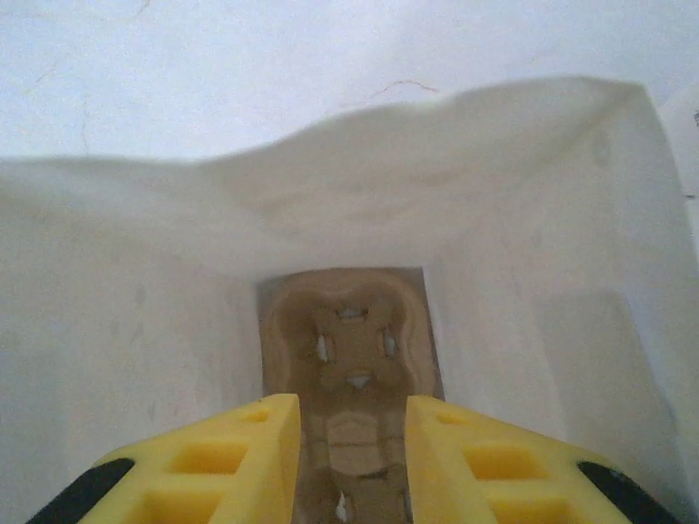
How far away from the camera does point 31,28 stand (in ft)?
1.155

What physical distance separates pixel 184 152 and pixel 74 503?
31.8 cm

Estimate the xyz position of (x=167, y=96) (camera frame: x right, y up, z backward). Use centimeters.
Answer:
(-14.4, 13.3, -34.1)

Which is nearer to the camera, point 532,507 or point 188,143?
point 532,507

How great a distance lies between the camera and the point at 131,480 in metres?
0.059

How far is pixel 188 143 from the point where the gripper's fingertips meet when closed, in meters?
0.301

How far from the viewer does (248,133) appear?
336mm

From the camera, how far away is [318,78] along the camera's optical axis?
1.114 feet

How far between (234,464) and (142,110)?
1.122 ft

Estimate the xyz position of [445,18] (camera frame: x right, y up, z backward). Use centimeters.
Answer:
(7.9, 19.7, -34.3)

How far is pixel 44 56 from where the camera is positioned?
34.9 cm

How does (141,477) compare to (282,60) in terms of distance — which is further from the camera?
(282,60)

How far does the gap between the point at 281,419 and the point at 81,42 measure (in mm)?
401

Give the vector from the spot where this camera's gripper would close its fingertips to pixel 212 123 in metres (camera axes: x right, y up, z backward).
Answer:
(-0.108, 0.143, -0.243)

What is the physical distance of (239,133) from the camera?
0.336 meters

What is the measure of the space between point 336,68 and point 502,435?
1.072ft

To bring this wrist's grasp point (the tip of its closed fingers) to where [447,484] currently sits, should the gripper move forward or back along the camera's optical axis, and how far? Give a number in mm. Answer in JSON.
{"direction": "back", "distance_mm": 34}

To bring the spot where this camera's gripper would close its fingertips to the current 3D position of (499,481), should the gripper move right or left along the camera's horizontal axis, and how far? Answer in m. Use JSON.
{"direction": "right", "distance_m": 0.020}

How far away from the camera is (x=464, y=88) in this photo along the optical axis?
0.335m

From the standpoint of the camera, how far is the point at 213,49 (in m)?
0.345

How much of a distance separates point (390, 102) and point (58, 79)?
0.886ft

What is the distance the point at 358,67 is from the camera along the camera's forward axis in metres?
0.340

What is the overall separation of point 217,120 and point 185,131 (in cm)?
2.7

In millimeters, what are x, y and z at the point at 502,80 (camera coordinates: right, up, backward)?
(123, 143, -336)
